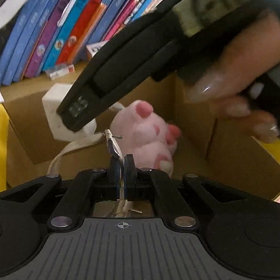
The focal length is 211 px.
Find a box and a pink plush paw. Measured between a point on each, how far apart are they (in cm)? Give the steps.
Box: at (24, 128), depth ~ 24.4 cm
Pink plush paw: at (146, 131), depth ~ 22.9 cm
Offset across the image ~ 14.9 cm
Depth offset = 24.4 - 22.9 = 1.5 cm
Total distance = sqrt(offset across the image**2 + depth offset**2) = sqrt(14.9**2 + 1.5**2) = 15.0 cm
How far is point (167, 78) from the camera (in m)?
0.28
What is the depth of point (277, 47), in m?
0.07
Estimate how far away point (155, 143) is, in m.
0.22
